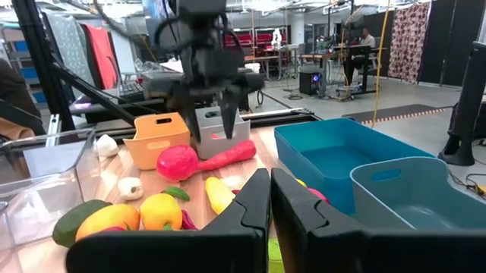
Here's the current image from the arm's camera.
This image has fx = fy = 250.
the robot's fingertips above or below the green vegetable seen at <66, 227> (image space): above
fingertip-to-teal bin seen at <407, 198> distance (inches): 13
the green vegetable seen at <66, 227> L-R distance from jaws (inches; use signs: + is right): -9
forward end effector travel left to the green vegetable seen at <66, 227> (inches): 6
